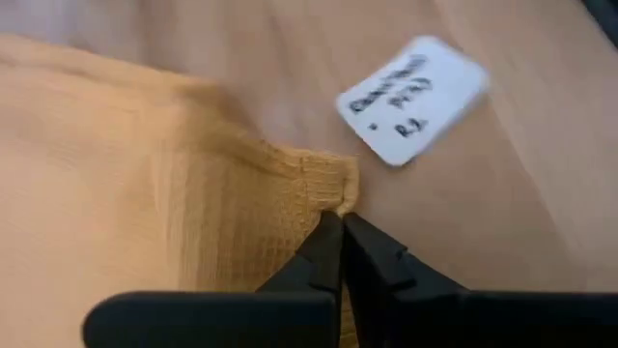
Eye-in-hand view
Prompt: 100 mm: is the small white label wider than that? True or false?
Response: false

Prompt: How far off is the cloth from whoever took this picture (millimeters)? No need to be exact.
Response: 112

